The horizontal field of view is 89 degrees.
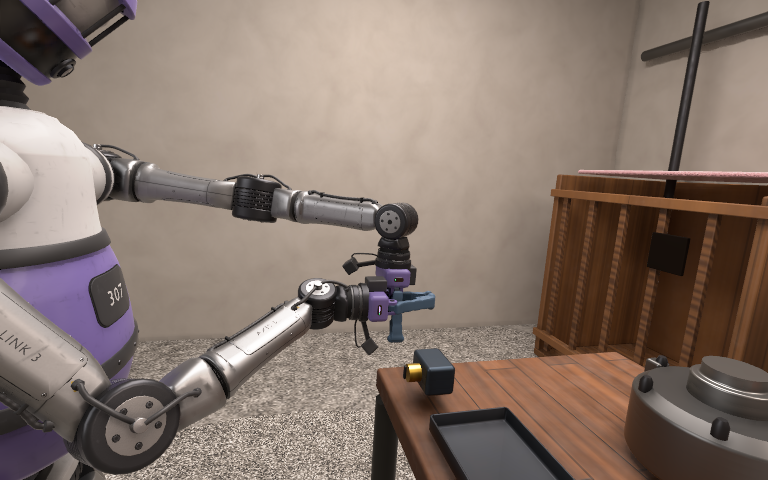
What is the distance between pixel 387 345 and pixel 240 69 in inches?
83.90

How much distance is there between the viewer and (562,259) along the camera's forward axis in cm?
261.5

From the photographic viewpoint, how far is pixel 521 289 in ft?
11.042

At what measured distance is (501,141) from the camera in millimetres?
3073

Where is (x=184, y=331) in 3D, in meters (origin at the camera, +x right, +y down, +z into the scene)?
(-1.399, 0.642, 2.736)

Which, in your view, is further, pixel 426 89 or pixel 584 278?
pixel 426 89

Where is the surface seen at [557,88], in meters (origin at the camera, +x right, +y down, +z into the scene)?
(1.384, -1.208, 3.111)

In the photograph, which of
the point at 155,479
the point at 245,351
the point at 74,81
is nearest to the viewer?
the point at 245,351

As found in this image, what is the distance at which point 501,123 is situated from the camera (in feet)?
9.995

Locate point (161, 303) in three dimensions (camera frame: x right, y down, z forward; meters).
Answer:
(-1.521, 0.434, 2.666)

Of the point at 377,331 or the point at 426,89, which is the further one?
the point at 377,331

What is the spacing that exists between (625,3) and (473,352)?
3.015 m

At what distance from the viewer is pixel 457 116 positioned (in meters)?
2.948

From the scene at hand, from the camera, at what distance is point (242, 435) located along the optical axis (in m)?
1.811

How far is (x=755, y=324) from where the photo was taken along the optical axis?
1565 millimetres

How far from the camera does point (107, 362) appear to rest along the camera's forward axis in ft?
1.919

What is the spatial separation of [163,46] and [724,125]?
3.603 metres

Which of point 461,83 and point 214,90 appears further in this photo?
point 461,83

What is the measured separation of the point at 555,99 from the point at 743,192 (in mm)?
1389

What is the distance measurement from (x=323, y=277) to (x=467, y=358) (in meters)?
1.186

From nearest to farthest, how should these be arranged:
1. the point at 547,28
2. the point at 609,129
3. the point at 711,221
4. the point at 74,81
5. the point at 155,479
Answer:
the point at 155,479
the point at 711,221
the point at 74,81
the point at 547,28
the point at 609,129

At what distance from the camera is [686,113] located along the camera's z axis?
2.517 metres

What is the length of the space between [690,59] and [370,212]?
2850 millimetres
